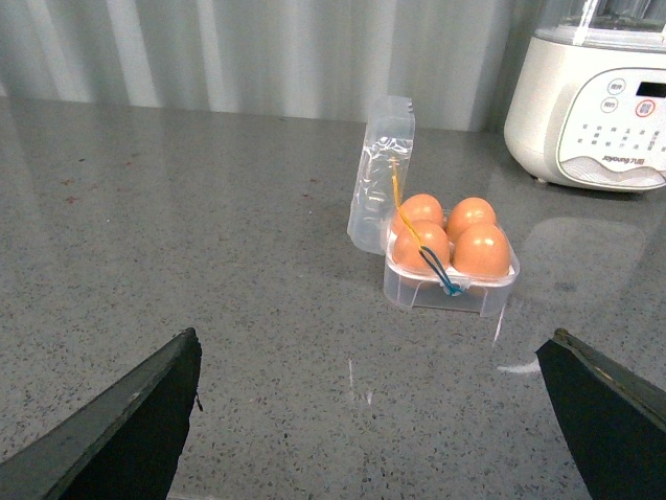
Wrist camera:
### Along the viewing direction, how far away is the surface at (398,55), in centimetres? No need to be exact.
Looks like 70 cm.

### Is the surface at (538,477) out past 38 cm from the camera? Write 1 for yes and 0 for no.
0

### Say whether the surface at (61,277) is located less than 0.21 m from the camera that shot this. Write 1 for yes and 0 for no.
0

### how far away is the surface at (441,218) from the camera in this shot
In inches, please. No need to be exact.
Roughly 13 in.

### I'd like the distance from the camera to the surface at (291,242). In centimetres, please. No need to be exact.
Looks like 39 cm.

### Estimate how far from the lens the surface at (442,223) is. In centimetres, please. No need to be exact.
About 34 cm.

